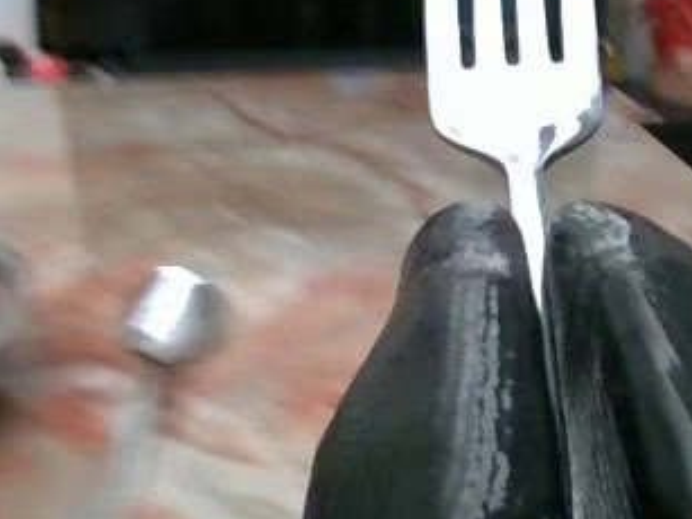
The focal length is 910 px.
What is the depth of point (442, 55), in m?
0.122
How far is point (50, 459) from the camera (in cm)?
31.1
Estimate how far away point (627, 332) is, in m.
0.071
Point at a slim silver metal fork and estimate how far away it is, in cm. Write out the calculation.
Position in the image: (519, 113)
Endpoints: (429, 76), (596, 65)
Span in the image = √((596 - 429)² + (76 - 65)²) = 167 px
Real span ≈ 2.3 cm
Depth = focal length · real span / span in the image = 910 · 2.3 / 167 = 12.5 cm
